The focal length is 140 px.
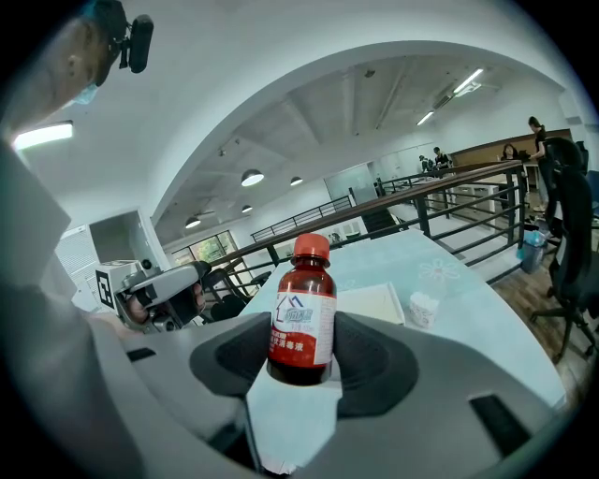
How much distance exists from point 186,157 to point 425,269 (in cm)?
223.1

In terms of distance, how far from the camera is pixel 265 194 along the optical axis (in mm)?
6655

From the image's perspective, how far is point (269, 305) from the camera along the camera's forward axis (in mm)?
671

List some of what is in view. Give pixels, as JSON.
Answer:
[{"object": "small bottle", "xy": [301, 313]}]

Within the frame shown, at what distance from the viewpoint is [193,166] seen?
139.7 cm

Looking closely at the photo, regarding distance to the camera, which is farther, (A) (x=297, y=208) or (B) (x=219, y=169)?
(A) (x=297, y=208)

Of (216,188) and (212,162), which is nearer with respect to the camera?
(212,162)

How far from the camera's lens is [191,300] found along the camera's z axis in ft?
0.573

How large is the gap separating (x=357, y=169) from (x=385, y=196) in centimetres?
666.7

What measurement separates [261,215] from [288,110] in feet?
16.838

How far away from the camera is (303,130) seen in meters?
4.042

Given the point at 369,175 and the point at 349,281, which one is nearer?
the point at 349,281

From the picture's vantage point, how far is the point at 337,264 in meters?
0.801

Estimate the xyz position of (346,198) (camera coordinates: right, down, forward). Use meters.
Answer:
(2.228, -2.088, 6.536)

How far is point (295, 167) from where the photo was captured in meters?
6.126

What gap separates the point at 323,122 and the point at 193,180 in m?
4.697

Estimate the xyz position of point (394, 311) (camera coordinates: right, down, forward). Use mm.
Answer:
(229, 170, 288)

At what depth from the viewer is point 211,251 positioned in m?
6.212
